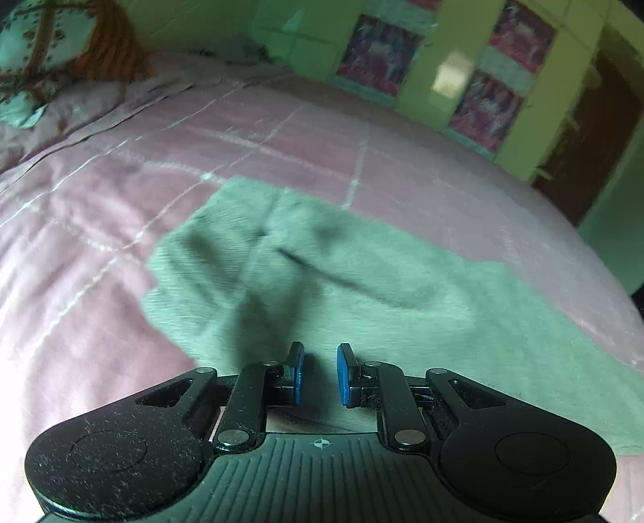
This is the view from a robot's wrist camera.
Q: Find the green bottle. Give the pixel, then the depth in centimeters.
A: Not visible
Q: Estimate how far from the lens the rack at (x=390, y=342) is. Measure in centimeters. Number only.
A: Not in view
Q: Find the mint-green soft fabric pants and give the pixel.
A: (x=362, y=290)
